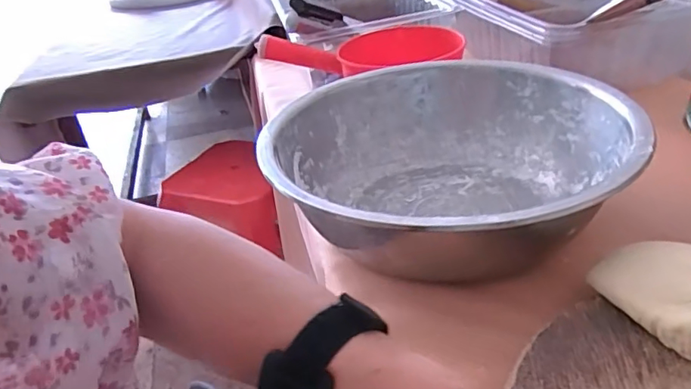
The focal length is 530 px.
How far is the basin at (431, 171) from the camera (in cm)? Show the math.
Edges: (256, 156), (653, 156)
Physical size ≈ 39.1 cm
Apparent size = 653 - 256 = 397 px
Distance from the camera = focal length × physical size / apparent size = 530 × 39.1 / 397 = 52.2 cm
